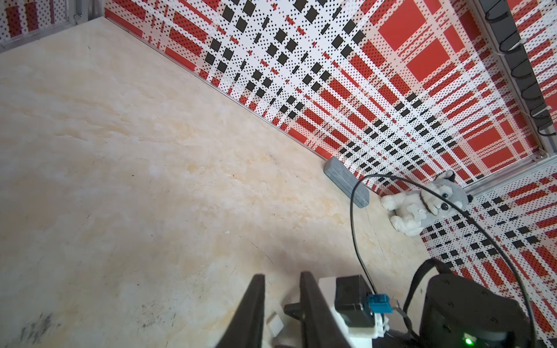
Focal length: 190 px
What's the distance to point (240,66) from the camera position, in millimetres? 486 mm.
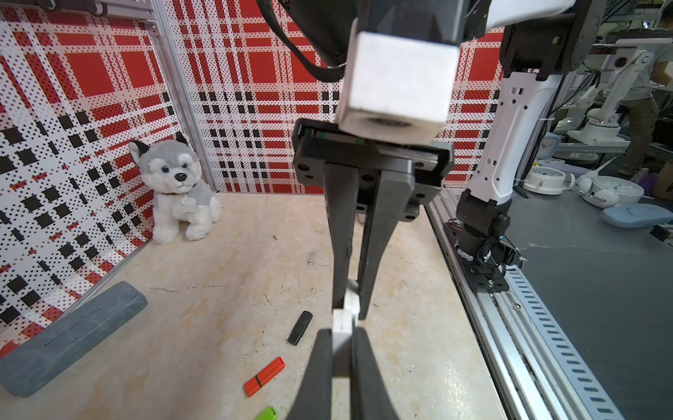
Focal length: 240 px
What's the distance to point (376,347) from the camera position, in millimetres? 375 mm.
